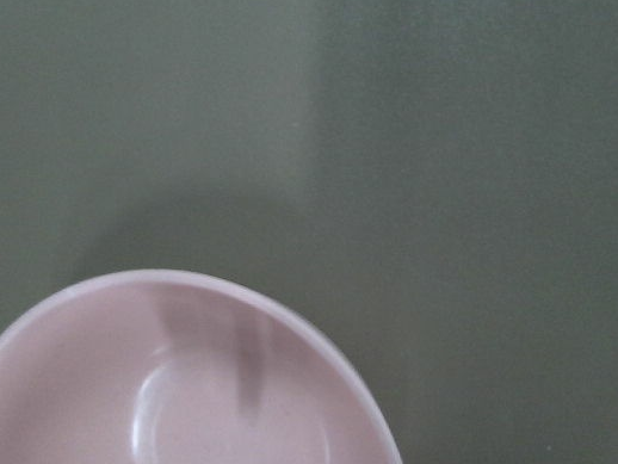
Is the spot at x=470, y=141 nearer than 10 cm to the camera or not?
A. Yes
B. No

B

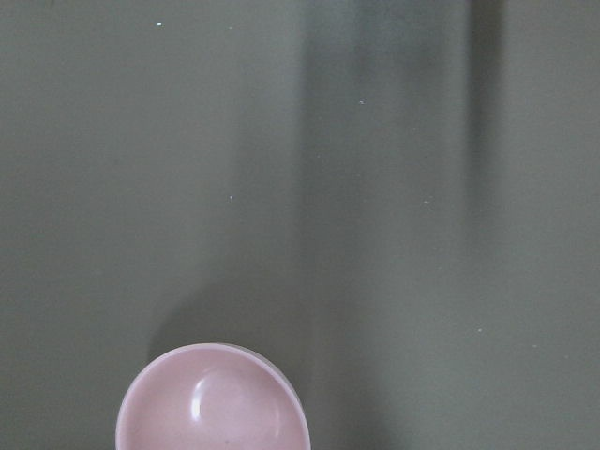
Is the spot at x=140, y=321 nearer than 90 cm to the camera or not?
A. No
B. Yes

B

